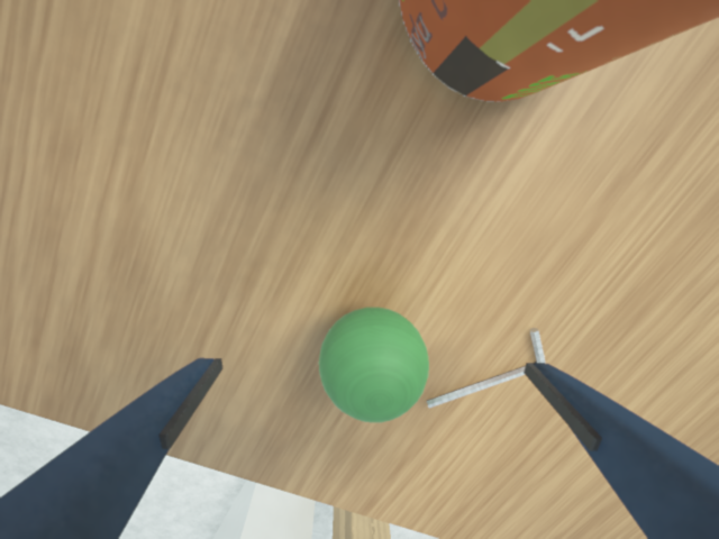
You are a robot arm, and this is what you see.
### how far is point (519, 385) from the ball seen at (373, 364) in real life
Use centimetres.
10.2 centimetres

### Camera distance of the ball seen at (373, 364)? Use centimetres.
9.3 centimetres

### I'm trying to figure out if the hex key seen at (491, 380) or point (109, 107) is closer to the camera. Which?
point (109, 107)

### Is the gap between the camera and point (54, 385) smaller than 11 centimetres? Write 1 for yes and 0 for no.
0

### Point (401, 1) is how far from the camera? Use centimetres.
8.9 centimetres

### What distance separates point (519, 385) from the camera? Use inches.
5.9 inches

